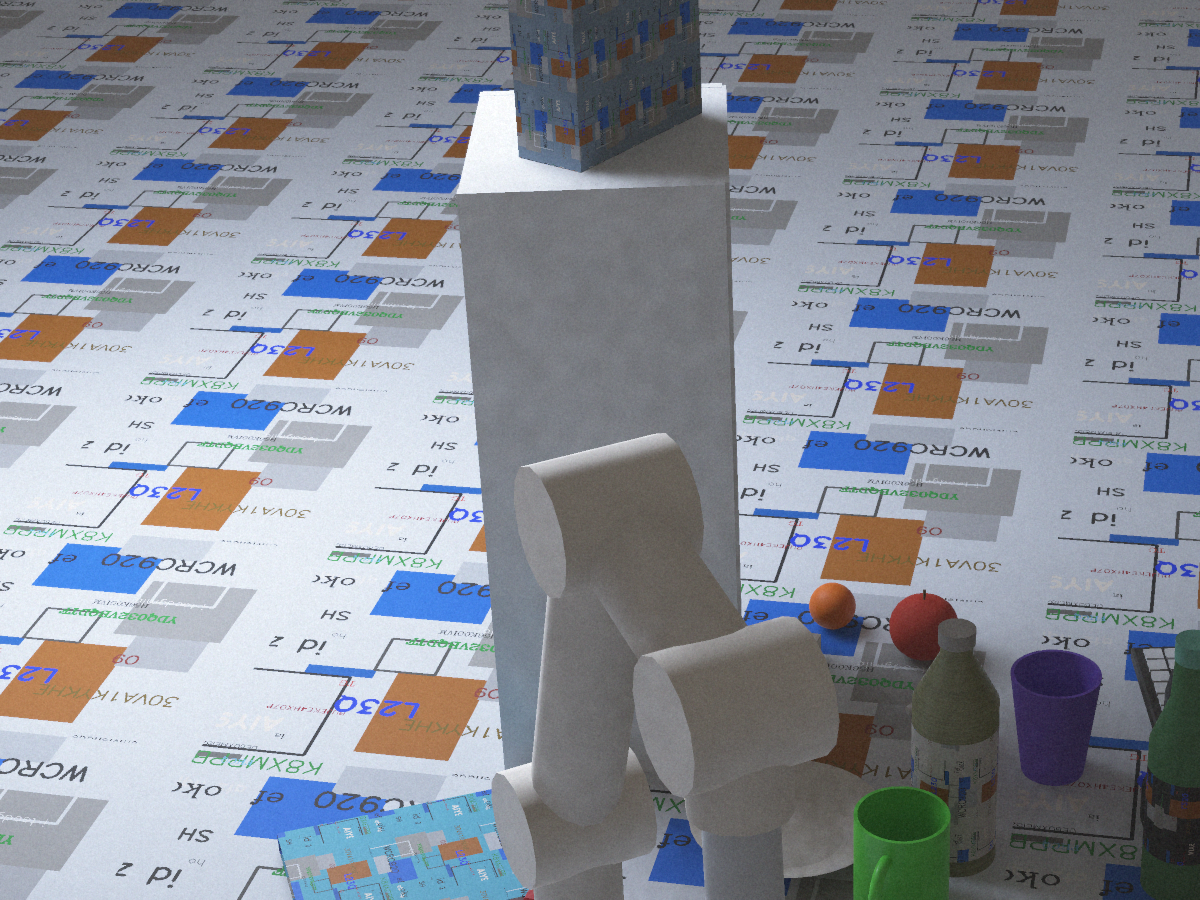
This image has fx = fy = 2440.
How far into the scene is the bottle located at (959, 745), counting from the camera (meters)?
about 1.93 m

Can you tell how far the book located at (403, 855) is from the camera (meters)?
about 2.02 m

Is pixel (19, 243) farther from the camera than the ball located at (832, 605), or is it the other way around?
pixel (19, 243)

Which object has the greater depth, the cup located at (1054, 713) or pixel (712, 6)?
pixel (712, 6)

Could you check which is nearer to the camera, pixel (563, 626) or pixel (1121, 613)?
pixel (563, 626)

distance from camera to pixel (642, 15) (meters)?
about 1.93 m

